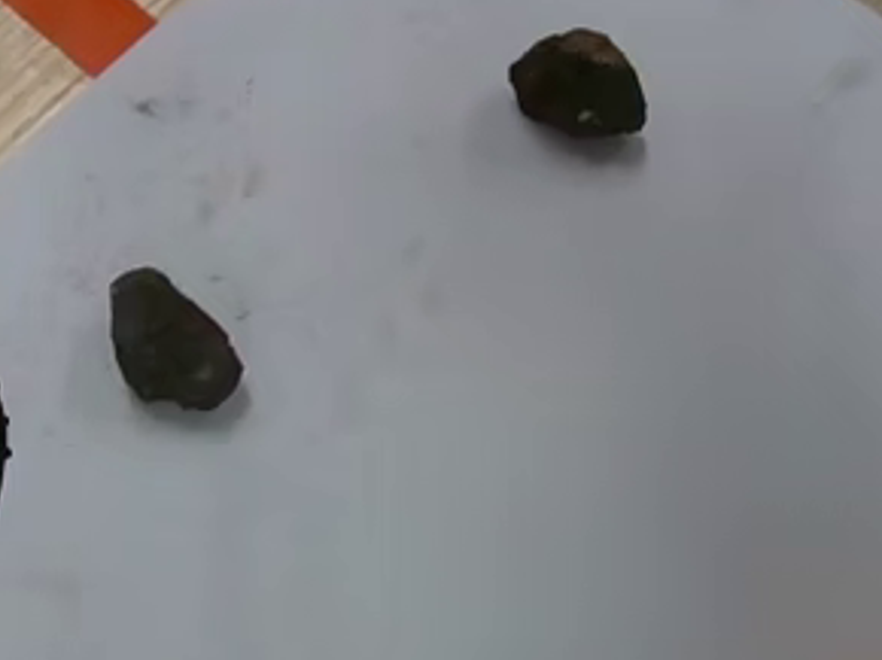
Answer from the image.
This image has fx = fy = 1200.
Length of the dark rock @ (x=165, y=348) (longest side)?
Approx. 2.9 centimetres.

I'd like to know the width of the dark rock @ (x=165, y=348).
Approx. 1.9 centimetres.

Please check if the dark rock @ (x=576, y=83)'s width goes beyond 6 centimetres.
No.

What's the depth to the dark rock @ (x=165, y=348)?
Approx. 21.9 centimetres.

